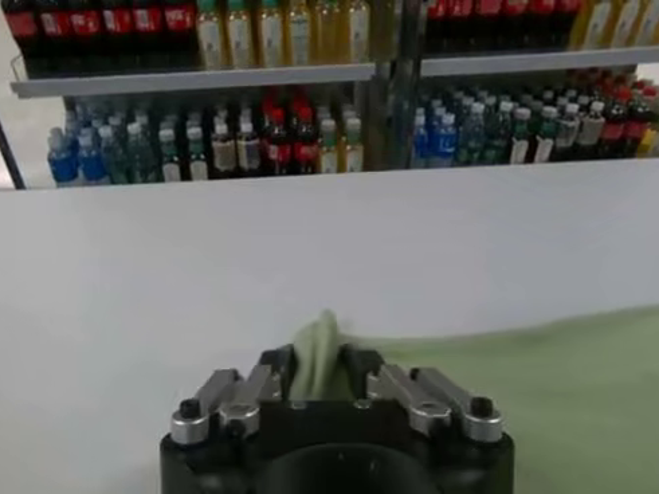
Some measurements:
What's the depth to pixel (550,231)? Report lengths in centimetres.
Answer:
The camera is 35.7 cm from pixel (550,231).
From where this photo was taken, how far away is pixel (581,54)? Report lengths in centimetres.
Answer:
Maybe 120.5 cm.
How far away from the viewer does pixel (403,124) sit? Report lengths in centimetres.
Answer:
Approximately 112.9 cm.
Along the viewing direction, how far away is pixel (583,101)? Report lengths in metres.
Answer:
I'd say 1.347 m.
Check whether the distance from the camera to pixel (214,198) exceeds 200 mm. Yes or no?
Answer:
Yes
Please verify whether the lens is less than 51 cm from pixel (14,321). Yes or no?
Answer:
Yes
